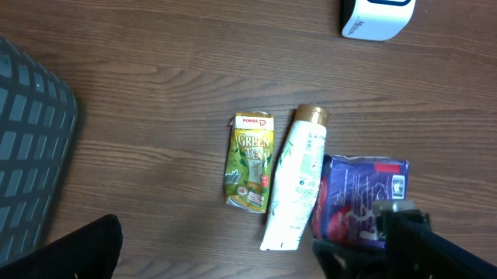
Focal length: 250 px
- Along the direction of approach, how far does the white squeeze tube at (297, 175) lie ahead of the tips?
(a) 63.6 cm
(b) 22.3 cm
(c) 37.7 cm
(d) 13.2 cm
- (b)
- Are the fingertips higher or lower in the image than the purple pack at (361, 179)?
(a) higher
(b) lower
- (b)
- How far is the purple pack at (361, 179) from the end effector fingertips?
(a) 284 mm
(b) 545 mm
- (a)
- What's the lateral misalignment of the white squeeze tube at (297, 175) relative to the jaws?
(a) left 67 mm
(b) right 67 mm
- (b)
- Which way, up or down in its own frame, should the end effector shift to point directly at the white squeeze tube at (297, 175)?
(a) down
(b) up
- (a)
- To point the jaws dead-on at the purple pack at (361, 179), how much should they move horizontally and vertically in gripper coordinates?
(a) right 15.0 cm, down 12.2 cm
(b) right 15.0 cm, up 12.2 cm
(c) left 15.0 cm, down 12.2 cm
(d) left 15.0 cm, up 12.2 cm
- (a)
